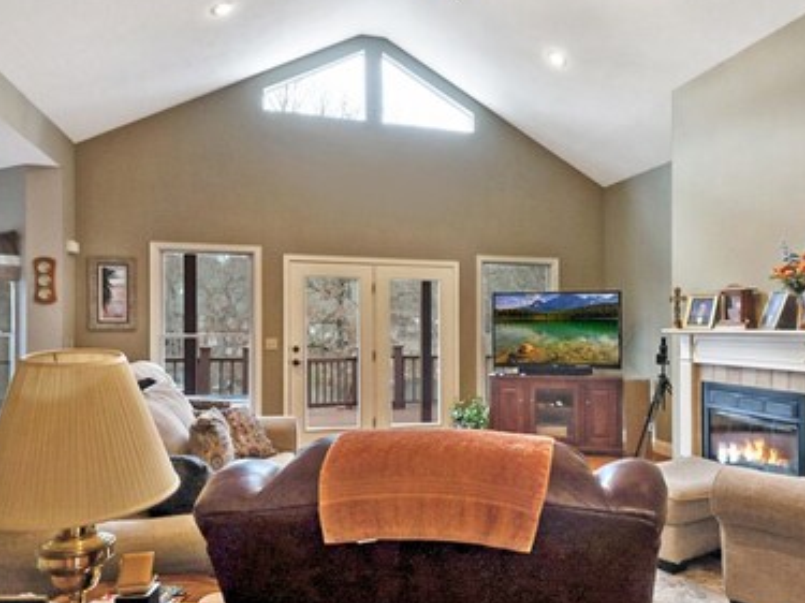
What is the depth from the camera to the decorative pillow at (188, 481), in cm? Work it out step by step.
Edges: (190, 454), (162, 517)
Actual size across the view ≈ 23.5 cm
Size in the image = √((190 - 162)² + (517 - 454)²) = 69 px
Focal length ≈ 670 px
Depth = focal length · actual size / size in the image = 670 · 23.5 / 69 = 228.2 cm
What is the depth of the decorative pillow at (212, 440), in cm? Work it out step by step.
Edges: (212, 408), (213, 470)
Actual size across the view ≈ 28.8 cm
Size in the image = √((213 - 212)² + (470 - 408)²) = 62 px
Depth = focal length · actual size / size in the image = 670 · 28.8 / 62 = 311.2 cm
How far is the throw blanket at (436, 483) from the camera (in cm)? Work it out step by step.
Edges: (317, 483), (548, 493)
Actual size across the view ≈ 38.8 cm
Size in the image = √((548 - 317)² + (493 - 483)²) = 231 px
Depth = focal length · actual size / size in the image = 670 · 38.8 / 231 = 112.5 cm
